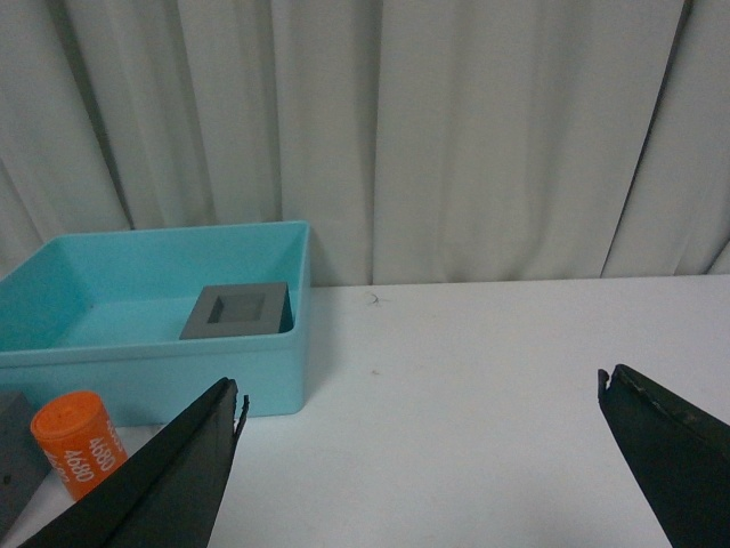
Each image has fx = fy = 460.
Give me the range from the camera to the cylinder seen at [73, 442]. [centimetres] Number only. 31.8
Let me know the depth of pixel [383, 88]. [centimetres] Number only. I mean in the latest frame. 47.0
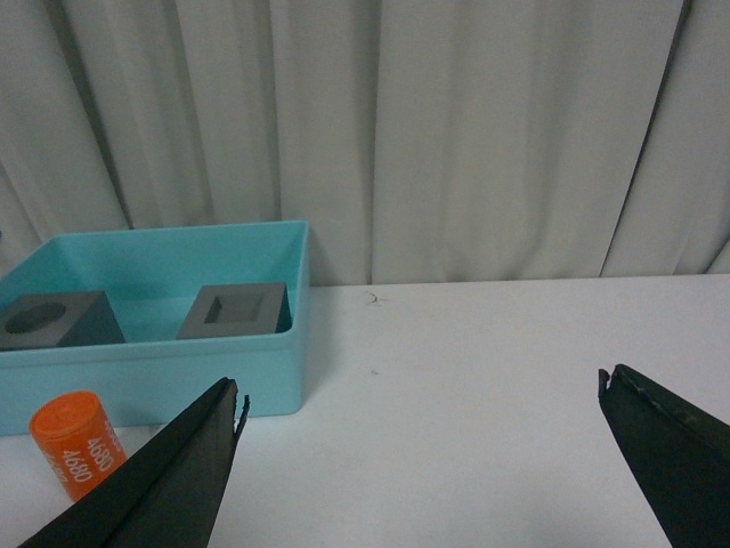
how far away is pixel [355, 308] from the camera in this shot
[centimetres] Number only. 57.5
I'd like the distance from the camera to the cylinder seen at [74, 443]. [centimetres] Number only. 31.9
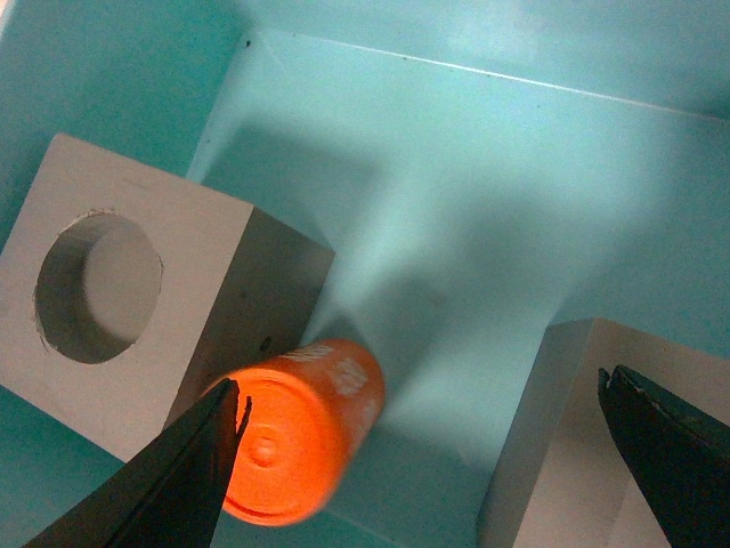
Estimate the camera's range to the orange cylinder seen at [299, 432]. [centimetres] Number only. 12.8
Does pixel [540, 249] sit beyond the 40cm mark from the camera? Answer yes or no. no
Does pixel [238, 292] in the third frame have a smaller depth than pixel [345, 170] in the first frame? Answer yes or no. yes
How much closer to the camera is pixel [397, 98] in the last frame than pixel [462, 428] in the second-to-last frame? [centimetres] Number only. 18.8
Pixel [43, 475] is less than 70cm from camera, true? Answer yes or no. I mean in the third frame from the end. yes
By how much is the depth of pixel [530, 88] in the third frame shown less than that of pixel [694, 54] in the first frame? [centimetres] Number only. 24.5
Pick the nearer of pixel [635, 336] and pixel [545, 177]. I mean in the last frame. pixel [635, 336]
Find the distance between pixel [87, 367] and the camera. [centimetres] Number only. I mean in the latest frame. 14.9
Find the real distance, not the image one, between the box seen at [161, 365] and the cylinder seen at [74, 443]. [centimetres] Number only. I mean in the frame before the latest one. 8.2
